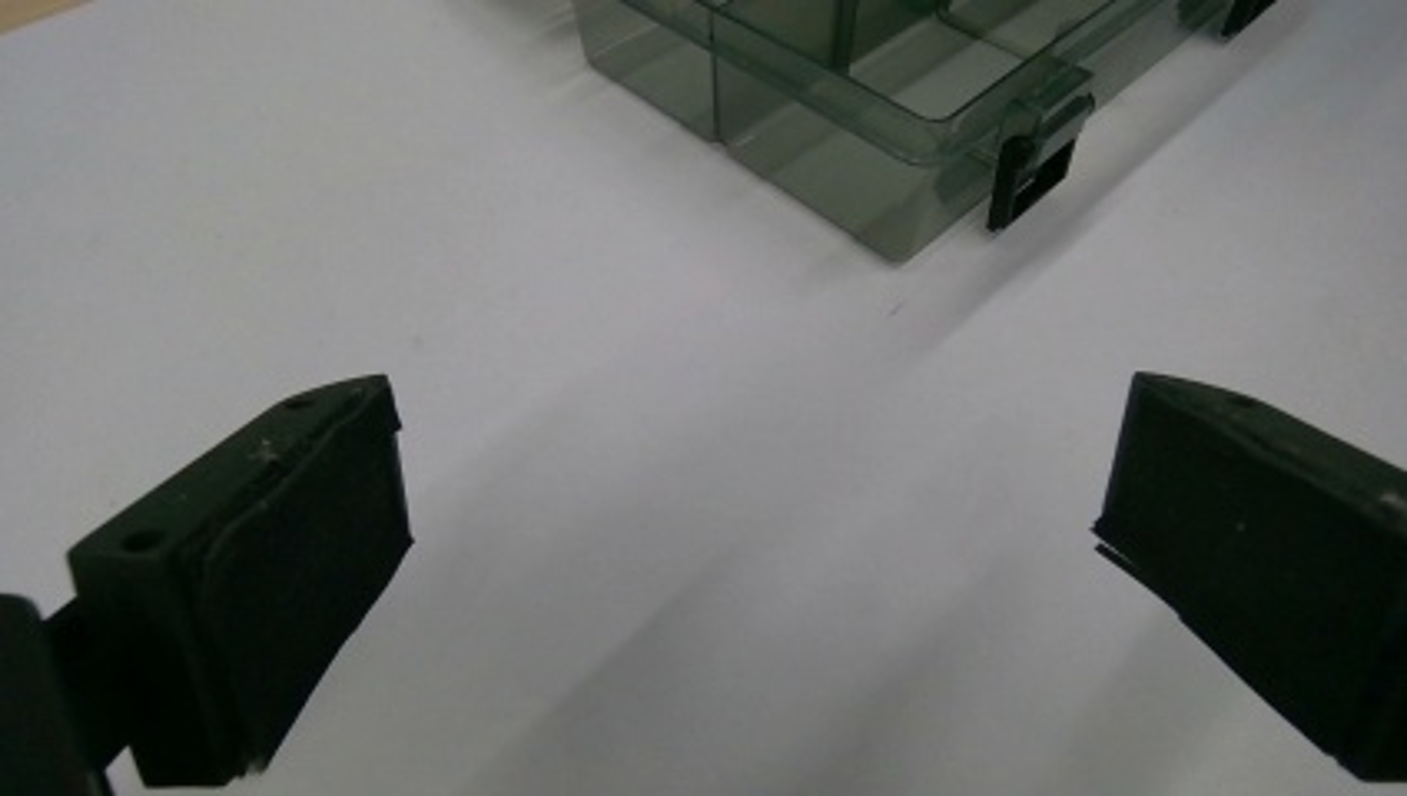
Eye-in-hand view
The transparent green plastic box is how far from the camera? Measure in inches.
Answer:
5.6
